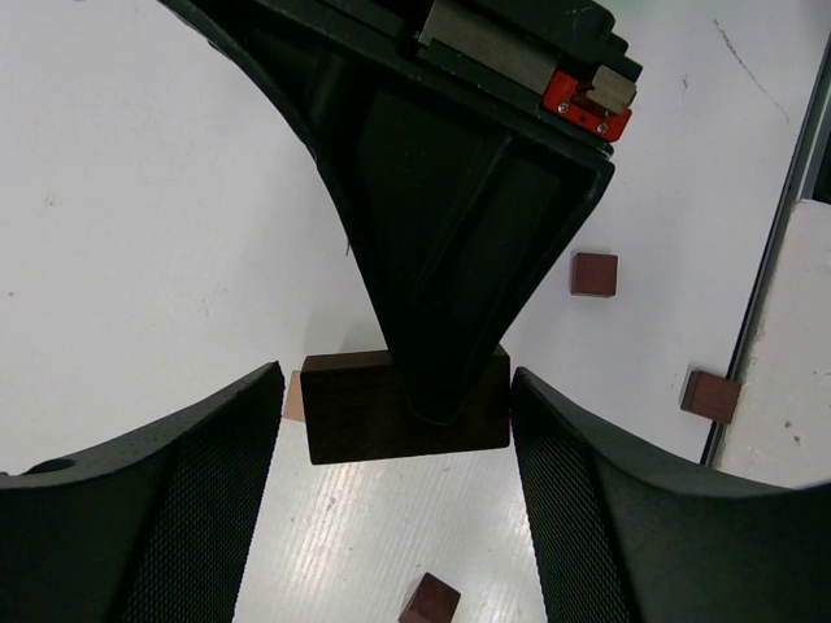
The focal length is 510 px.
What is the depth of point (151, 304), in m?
0.406
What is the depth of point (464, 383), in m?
0.140
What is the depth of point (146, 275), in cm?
40.9
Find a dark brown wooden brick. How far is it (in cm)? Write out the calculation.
Location: (710, 396)
Edge pixels: (704, 417), (717, 377)
Size in pixels = √((717 − 704)² + (417 − 377)²) = 42 px
Physical size ≈ 3.0 cm
Depth = focal length × physical size / size in pixels = 510 × 3.0 / 42 = 36.4 cm
